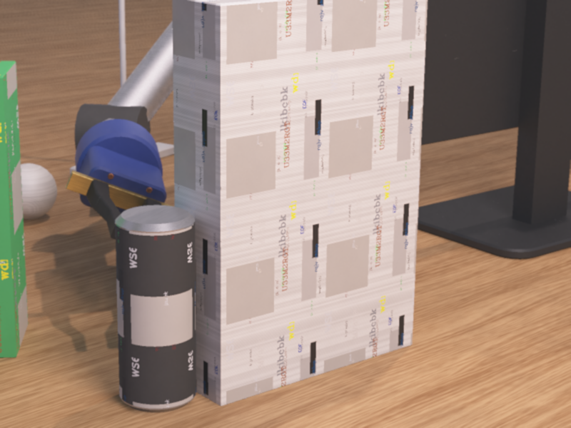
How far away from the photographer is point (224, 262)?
2.767ft

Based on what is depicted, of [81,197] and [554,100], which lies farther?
[554,100]

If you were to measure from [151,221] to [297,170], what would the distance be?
0.357 ft

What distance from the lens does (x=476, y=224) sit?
4.154 ft

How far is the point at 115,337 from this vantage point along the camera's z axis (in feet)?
3.253

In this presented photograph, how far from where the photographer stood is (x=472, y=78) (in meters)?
1.203

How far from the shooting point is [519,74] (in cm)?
124.5

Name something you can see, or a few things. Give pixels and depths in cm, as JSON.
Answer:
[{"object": "ball", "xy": [37, 190], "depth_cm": 126.8}]

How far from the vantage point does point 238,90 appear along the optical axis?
32.22 inches

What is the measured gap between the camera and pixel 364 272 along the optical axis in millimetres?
931

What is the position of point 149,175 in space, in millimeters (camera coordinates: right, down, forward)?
(-114, -32, 1066)

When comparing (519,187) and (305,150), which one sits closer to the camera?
(305,150)

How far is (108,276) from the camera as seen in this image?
1130mm

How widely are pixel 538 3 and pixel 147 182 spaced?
1.414ft

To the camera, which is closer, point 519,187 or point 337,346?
point 337,346

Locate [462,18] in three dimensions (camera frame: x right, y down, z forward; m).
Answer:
(0.165, -0.182, 1.176)

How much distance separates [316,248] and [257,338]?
7.6cm

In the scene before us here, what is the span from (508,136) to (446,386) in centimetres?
84.1
